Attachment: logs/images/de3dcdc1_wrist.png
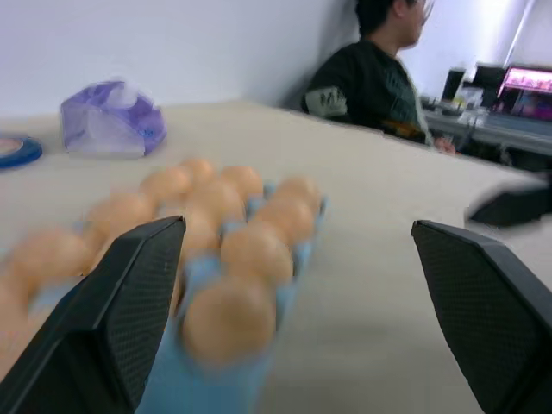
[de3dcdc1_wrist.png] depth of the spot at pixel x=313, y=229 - 9.9 inches.
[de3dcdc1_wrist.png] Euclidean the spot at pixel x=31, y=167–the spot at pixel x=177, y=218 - 13.7 inches.
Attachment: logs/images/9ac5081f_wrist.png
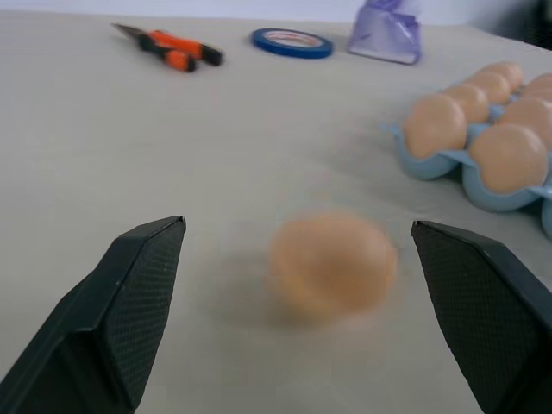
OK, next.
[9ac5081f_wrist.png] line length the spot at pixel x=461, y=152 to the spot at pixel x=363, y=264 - 4.7 inches.
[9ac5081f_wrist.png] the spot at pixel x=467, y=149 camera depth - 7.9 inches.
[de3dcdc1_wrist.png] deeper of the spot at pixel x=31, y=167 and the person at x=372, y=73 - The person at x=372, y=73.
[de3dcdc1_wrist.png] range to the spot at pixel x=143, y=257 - 2.9 inches.
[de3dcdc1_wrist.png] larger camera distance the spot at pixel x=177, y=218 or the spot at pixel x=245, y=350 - The spot at pixel x=245, y=350.
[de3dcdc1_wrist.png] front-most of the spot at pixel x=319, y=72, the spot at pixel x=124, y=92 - The spot at pixel x=124, y=92.
